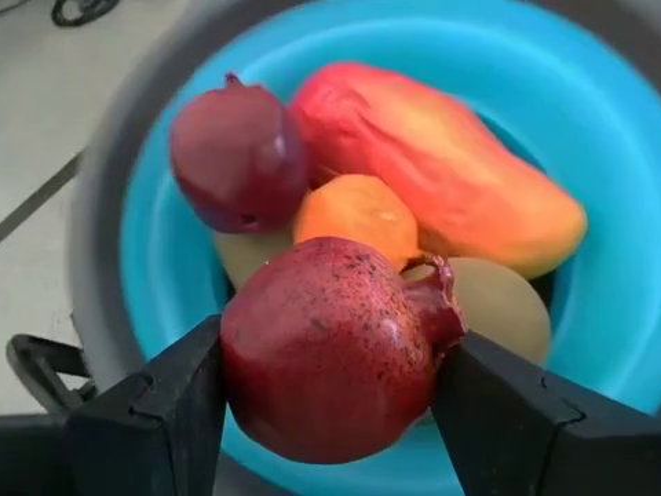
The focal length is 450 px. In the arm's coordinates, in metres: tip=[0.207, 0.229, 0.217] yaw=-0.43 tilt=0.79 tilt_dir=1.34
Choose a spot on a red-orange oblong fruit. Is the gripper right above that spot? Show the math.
Red-orange oblong fruit: at (434, 157)
Where the gripper would land: (327, 330)
Gap right in the picture ≈ 0.036 m
Gap up in the picture ≈ 0.063 m
Picture right, in the arm's axes = (cos(yaw), sin(yaw)) = (cos(-0.43), sin(-0.43)) = (0.909, -0.417)
Picture up, in the arm's axes = (-sin(yaw), cos(yaw)) = (0.417, 0.909)
Move = gap right × picture right + gap up × picture up = 0.036 × (0.909, -0.417) + 0.063 × (0.417, 0.909) = (0.059, 0.042) m
Target = tip + move = (0.207, 0.229) + (0.059, 0.042) = (0.266, 0.271) m
Length of the move = √(0.059² + 0.042²) = 0.072 m
Lined up (within 0.02 m)? 0.072 ≥ 0.02, so no
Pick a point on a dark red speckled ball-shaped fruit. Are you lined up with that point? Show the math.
Dark red speckled ball-shaped fruit: at (332, 350)
Where the gripper would land: (327, 330)
Gap right in the picture ≈ 0.004 m
Gap up in the picture ≈ -0.010 m
Picture right, in the arm's axes = (cos(yaw), sin(yaw)) = (cos(-0.43), sin(-0.43)) = (0.909, -0.417)
Picture up, in the arm's axes = (-sin(yaw), cos(yaw)) = (0.417, 0.909)
Move = gap right × picture right + gap up × picture up = 0.004 × (0.909, -0.417) + (-0.010) × (0.417, 0.909) = (-0.001, -0.011) m
Target = tip + move = (0.207, 0.229) + (-0.001, -0.011) = (0.206, 0.218) m
Length of the move = √((-0.001)² + (-0.011)²) = 0.011 m
Lined up (within 0.02 m)? 0.011 < 0.02, so yes
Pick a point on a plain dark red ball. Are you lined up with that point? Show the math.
Plain dark red ball: at (238, 156)
Where the gripper would land: (327, 330)
Gap right in the picture ≈ -0.023 m
Gap up in the picture ≈ 0.052 m
Picture right, in the arm's axes = (cos(yaw), sin(yaw)) = (cos(-0.43), sin(-0.43)) = (0.909, -0.417)
Picture up, in the arm's axes = (-sin(yaw), cos(yaw)) = (0.417, 0.909)
Move = gap right × picture right + gap up × picture up = -0.023 × (0.909, -0.417) + 0.052 × (0.417, 0.909) = (0.001, 0.057) m
Target = tip + move = (0.207, 0.229) + (0.001, 0.057) = (0.208, 0.286) m
Length of the move = √(0.001² + 0.057²) = 0.057 m
Lined up (within 0.02 m)? 0.057 ≥ 0.02, so no
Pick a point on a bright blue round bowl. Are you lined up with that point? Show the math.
Bright blue round bowl: at (627, 276)
Where the gripper would land: (327, 330)
Gap right in the picture ≈ 0.089 m
Gap up in the picture ≈ 0.022 m
Picture right, in the arm's axes = (cos(yaw), sin(yaw)) = (cos(-0.43), sin(-0.43)) = (0.909, -0.417)
Picture up, in the arm's axes = (-sin(yaw), cos(yaw)) = (0.417, 0.909)
Move = gap right × picture right + gap up × picture up = 0.089 × (0.909, -0.417) + 0.022 × (0.417, 0.909) = (0.090, -0.017) m
Target = tip + move = (0.207, 0.229) + (0.090, -0.017) = (0.297, 0.212) m
Length of the move = √(0.090² + (-0.017)²) = 0.092 m
Lined up (within 0.02 m)? 0.092 ≥ 0.02, so no
